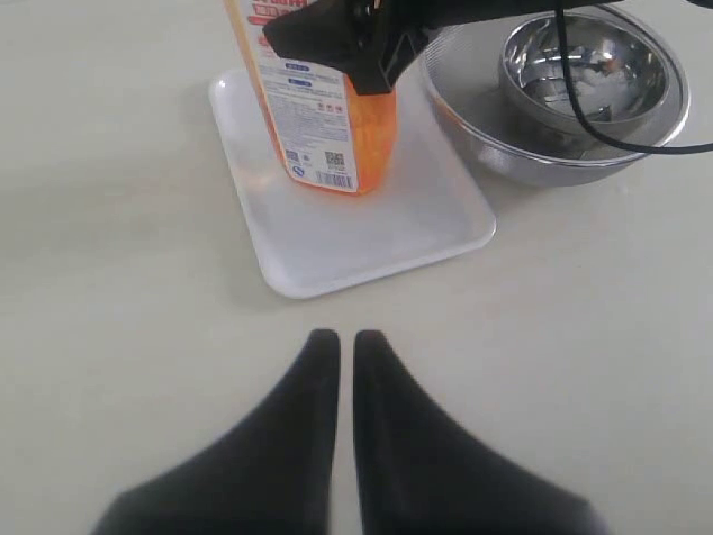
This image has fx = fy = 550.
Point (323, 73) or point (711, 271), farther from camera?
point (711, 271)
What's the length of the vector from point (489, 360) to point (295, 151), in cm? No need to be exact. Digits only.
21
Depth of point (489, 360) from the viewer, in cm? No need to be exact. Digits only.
40
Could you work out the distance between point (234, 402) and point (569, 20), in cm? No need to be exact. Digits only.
43
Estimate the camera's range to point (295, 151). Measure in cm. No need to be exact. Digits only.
42
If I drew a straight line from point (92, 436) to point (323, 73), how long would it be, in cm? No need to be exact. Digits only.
27
